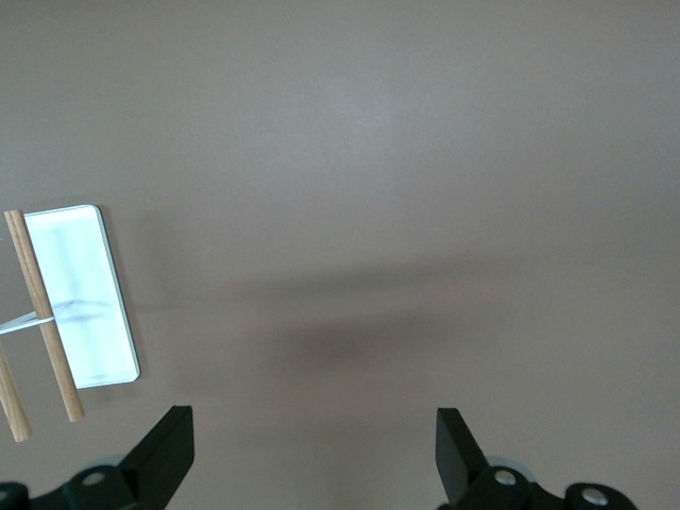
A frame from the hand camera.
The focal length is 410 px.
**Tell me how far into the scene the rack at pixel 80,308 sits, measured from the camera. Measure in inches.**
21.4 inches.

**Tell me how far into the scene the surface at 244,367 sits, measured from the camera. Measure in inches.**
21.9 inches.

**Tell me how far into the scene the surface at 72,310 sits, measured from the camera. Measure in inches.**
21.4 inches.

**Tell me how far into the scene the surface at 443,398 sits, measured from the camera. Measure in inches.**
21.9 inches.

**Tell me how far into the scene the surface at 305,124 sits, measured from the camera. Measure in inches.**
19.5 inches.

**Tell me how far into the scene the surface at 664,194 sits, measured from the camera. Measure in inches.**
19.6 inches.

